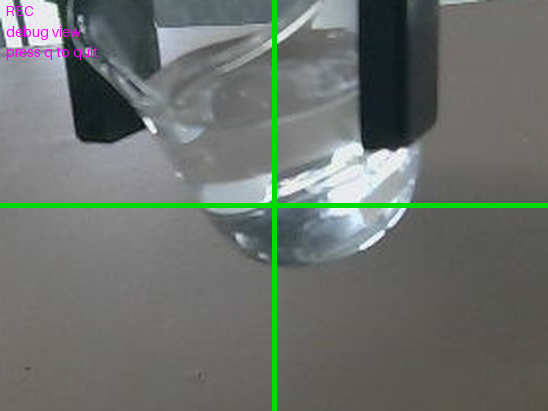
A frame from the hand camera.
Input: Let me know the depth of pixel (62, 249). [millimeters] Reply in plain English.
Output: That's 617 mm.
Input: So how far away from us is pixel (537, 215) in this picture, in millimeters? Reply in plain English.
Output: I'd say 601 mm.
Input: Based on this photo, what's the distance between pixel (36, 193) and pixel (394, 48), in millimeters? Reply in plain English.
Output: About 615 mm, straight-line.
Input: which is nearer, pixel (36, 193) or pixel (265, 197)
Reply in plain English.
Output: Pixel (265, 197) is nearer.
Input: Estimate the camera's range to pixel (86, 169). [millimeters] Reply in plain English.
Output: It's roughly 759 mm from the lens.
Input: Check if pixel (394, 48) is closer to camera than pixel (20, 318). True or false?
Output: true
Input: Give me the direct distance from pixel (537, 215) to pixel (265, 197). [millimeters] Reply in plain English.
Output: They're about 482 mm apart.
